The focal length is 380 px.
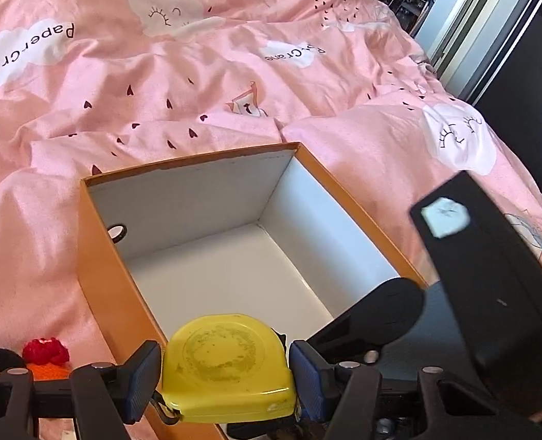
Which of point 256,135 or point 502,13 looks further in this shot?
point 502,13

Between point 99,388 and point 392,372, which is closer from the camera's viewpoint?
point 99,388

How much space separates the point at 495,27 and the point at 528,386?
2159mm

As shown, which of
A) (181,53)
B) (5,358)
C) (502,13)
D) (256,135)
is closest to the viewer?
(5,358)

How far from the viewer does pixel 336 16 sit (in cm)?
102.7

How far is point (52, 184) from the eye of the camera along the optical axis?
31.1cm

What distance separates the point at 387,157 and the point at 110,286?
367 mm

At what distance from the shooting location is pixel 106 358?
10.55 inches

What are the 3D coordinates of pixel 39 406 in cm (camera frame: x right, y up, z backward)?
(-5.7, -4.6, -7.4)

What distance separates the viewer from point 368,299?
0.685 feet

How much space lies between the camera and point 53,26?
439mm

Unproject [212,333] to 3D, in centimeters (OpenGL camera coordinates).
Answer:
(-2.4, -4.7, -15.5)

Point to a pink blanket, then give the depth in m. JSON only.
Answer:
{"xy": [22, 130], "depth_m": 0.367}

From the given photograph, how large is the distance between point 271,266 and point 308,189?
9.3 centimetres

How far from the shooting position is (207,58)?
0.598 m

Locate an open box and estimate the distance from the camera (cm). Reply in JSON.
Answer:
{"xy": [104, 274], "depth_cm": 23.3}

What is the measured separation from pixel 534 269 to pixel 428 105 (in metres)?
0.650

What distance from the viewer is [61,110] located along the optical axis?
16.14 inches

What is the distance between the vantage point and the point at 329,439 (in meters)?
0.066

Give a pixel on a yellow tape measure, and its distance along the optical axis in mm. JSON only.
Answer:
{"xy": [228, 367], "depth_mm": 142}
